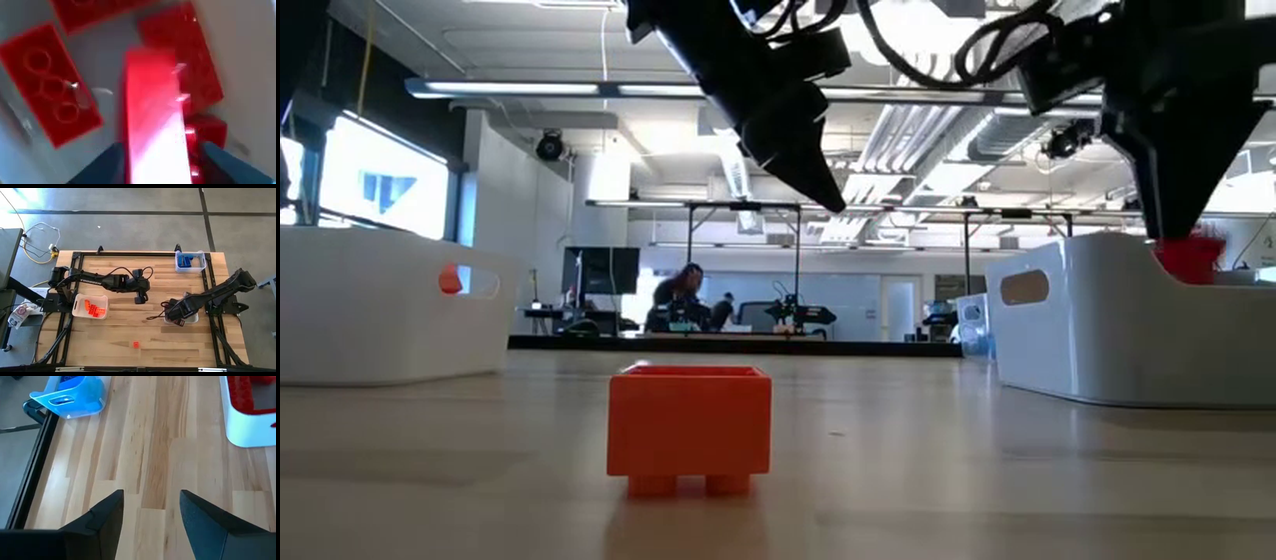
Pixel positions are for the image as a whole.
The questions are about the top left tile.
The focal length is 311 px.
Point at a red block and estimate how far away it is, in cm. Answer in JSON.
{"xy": [157, 135], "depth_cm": 10.5}
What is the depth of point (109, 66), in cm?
19.8
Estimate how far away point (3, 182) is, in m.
0.206
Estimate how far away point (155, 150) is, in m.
0.101
